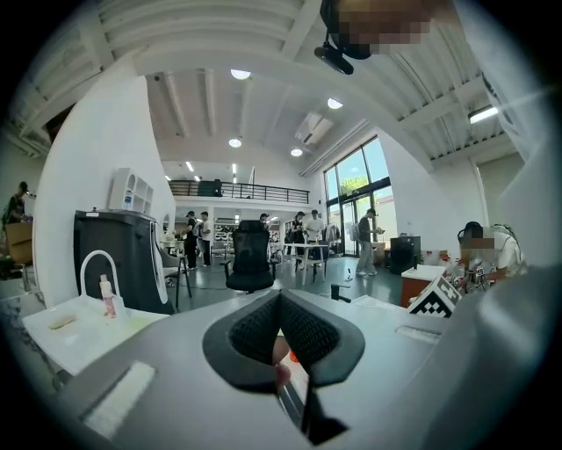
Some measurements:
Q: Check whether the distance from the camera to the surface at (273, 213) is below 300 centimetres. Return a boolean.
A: false
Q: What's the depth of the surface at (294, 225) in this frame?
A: I'd say 365.9 centimetres.
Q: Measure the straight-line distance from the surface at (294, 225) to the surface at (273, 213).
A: 293.4 centimetres or so.
